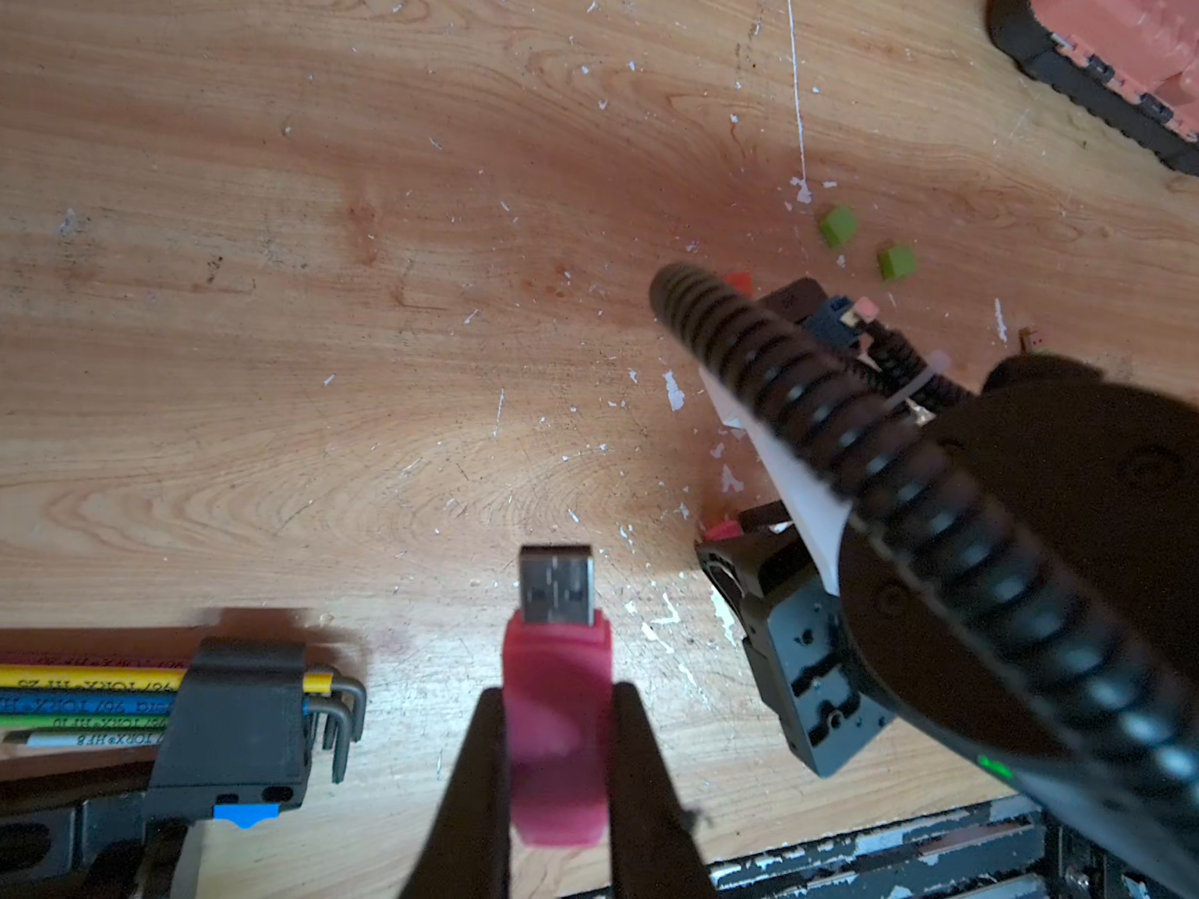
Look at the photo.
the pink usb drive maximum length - 2 inches.
